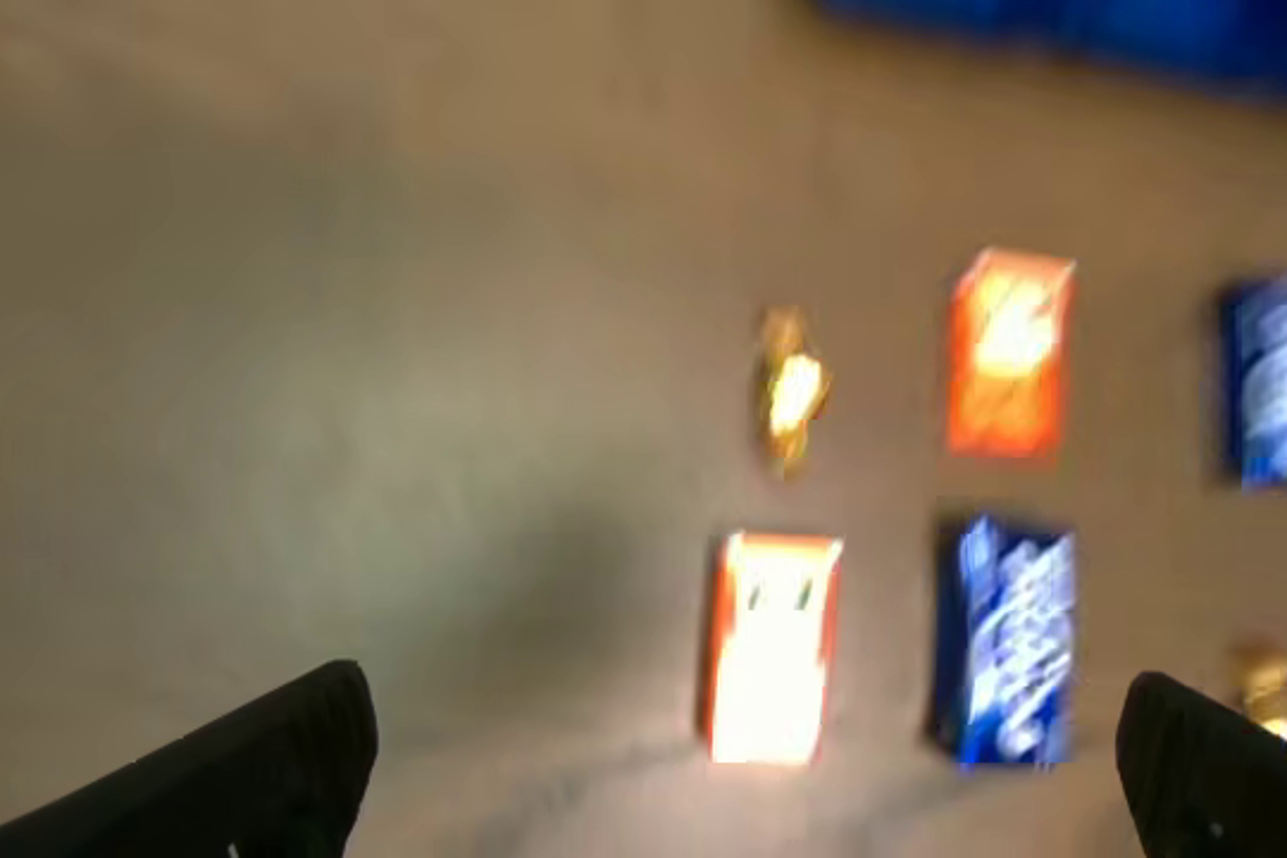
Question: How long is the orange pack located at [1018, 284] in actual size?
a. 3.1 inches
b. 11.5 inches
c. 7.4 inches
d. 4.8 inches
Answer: a

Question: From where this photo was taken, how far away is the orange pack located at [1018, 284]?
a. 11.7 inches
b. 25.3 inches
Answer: a

